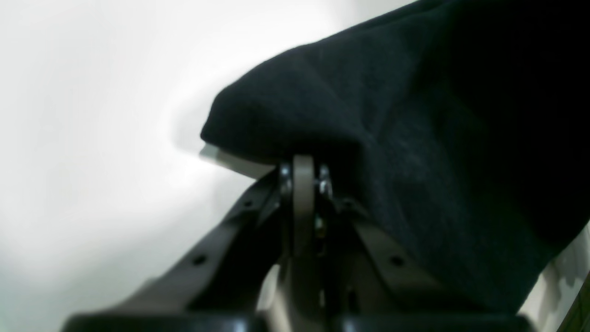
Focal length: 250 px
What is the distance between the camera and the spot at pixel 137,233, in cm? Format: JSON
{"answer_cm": 10.7}
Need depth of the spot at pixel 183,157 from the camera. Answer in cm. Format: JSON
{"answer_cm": 11.6}
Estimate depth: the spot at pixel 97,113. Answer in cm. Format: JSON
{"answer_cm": 10.9}
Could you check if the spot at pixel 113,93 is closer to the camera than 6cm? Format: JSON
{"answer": false}
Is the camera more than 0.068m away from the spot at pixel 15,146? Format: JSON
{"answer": true}
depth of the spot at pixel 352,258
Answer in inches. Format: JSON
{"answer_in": 3.0}
